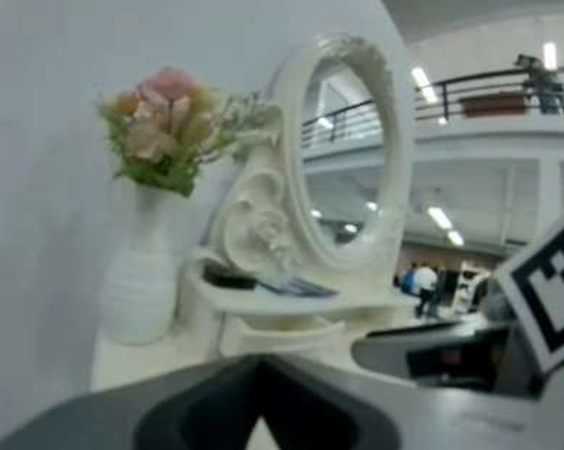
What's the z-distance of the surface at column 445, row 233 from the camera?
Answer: 463.7 cm
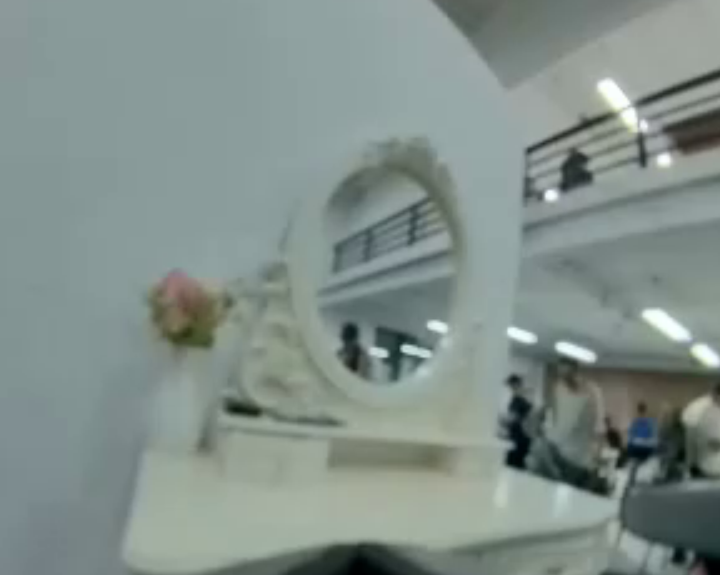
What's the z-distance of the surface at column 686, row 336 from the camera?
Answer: 396.1 cm
